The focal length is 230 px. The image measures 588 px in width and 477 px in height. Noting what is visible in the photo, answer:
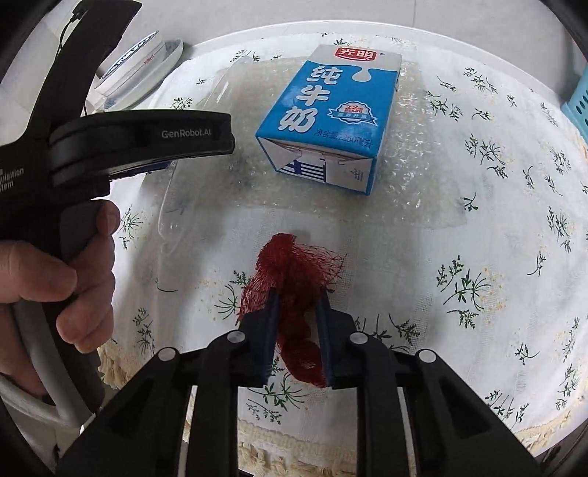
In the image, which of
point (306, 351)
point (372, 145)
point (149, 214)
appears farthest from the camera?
point (149, 214)

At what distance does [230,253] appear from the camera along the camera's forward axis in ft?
0.477

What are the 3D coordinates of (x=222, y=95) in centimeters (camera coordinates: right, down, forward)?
(-8.1, -15.3, 19.5)

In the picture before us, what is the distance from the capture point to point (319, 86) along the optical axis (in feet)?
0.365

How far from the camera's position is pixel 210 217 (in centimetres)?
15.6

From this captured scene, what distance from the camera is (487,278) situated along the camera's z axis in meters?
0.106

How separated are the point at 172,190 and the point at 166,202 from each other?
0.038 feet

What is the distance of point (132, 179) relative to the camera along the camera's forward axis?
0.191 metres

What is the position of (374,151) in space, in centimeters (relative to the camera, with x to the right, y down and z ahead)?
(3.3, -3.9, 9.1)

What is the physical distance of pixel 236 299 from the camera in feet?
0.446

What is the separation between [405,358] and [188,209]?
0.171 meters

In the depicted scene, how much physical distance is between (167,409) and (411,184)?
16.6 centimetres

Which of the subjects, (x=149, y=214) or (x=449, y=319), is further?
(x=149, y=214)

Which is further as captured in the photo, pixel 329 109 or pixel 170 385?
pixel 329 109

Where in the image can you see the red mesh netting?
(294, 271)

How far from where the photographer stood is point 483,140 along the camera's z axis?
12.9 cm

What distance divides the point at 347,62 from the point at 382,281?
0.469ft

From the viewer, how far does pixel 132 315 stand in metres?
0.150
